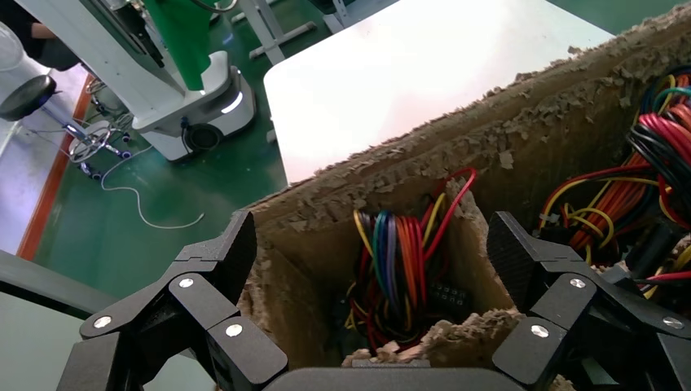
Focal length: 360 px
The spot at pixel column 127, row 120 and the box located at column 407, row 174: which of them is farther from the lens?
the spot at pixel column 127, row 120

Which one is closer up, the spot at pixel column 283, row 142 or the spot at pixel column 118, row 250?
the spot at pixel column 283, row 142

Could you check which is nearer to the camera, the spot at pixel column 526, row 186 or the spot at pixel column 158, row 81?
the spot at pixel column 526, row 186

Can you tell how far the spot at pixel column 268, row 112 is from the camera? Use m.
2.13 metres

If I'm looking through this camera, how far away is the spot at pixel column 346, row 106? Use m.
0.73 metres

